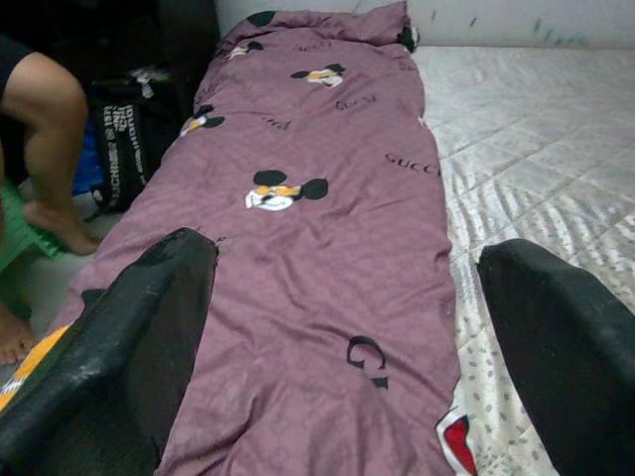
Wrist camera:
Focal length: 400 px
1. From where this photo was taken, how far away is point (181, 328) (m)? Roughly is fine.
0.08
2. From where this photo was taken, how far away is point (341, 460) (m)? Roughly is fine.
0.30
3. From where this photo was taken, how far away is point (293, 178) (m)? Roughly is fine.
0.66
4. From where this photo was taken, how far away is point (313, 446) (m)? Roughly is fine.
0.30
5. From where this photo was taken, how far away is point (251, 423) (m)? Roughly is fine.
0.31
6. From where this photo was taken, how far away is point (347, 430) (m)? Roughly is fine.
0.31
